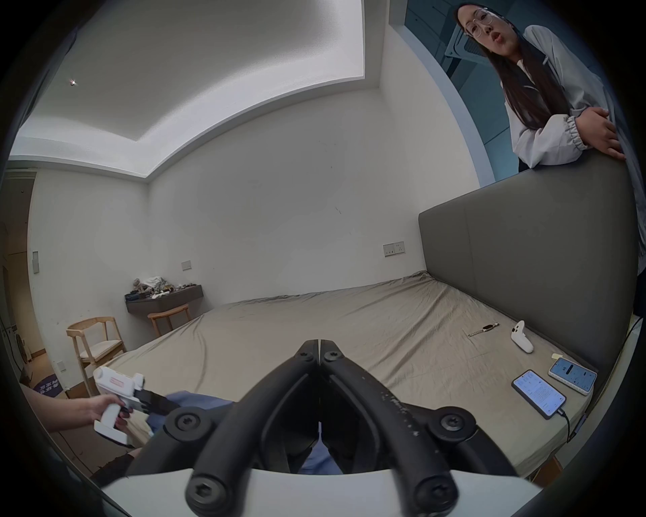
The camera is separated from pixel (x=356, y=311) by 1.01 m.
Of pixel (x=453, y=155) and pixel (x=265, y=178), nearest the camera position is pixel (x=453, y=155).
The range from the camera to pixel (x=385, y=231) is 1.49 m.
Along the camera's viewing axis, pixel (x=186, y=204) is 1.79 m out.
